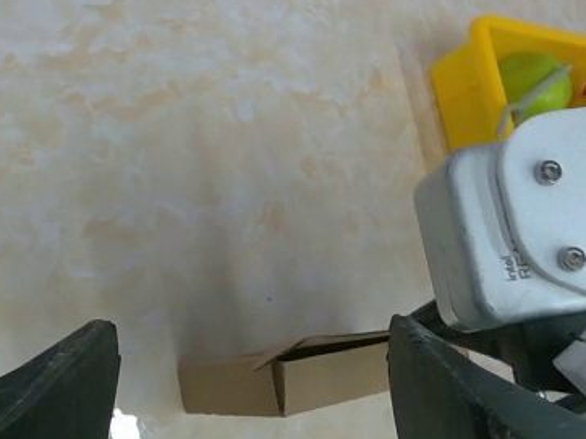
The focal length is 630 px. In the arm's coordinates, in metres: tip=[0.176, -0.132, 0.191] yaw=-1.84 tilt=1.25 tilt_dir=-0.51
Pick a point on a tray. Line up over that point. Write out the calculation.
Tray: at (481, 41)
Spot straight below the gripper: (29, 388)
Error right in the picture ≈ 0.282 m
Error up in the picture ≈ 0.258 m
Picture right, in the arm's axes = (cos(yaw), sin(yaw)) = (cos(-1.84), sin(-1.84)) = (-0.266, -0.964)
Picture up, in the arm's axes = (-sin(yaw), cos(yaw)) = (0.964, -0.266)
Move = error right · picture right + error up · picture up = 0.282 · (-0.266, -0.964) + 0.258 · (0.964, -0.266) = (0.174, -0.340) m
Target = tip + move = (0.176, -0.132) + (0.174, -0.340) = (0.350, -0.472) m
Length of the move = √(0.174² + (-0.340)²) = 0.382 m
Lined up already (within 0.02 m)? 0.382 ≥ 0.02, so no
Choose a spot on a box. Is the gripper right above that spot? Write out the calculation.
Box: at (287, 383)
Spot straight below the gripper: (29, 388)
Error right in the picture ≈ 0.082 m
Error up in the picture ≈ 0.000 m
Picture right, in the arm's axes = (cos(yaw), sin(yaw)) = (cos(-1.84), sin(-1.84)) = (-0.266, -0.964)
Picture up, in the arm's axes = (-sin(yaw), cos(yaw)) = (0.964, -0.266)
Move = error right · picture right + error up · picture up = 0.082 · (-0.266, -0.964) + 0.000 · (0.964, -0.266) = (-0.022, -0.079) m
Target = tip + move = (0.176, -0.132) + (-0.022, -0.079) = (0.154, -0.211) m
Length of the move = √((-0.022)² + (-0.079)²) = 0.082 m
Lined up (within 0.02 m)? 0.082 ≥ 0.02, so no
